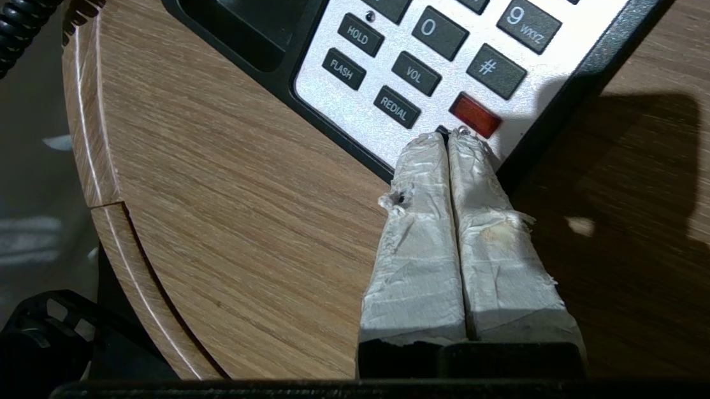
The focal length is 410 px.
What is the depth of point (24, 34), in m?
0.192
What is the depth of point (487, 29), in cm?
11.2
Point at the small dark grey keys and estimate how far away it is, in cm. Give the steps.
Pixel: (440, 36)
Edges: (418, 20), (460, 47)
Span in the image = sqrt((460 - 418)^2 + (47 - 20)^2) = 50 px
True span: about 1.5 cm
Depth = focal length * true span / span in the image = 410 * 1.5 / 50 = 12.3 cm
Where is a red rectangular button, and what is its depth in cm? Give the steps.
Pixel: (475, 115)
Edges: (455, 100), (495, 130)
Span in the image = sqrt((495 - 455)^2 + (130 - 100)^2) = 50 px
True span: about 1.4 cm
Depth = focal length * true span / span in the image = 410 * 1.4 / 50 = 11.5 cm
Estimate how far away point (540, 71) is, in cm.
11.0
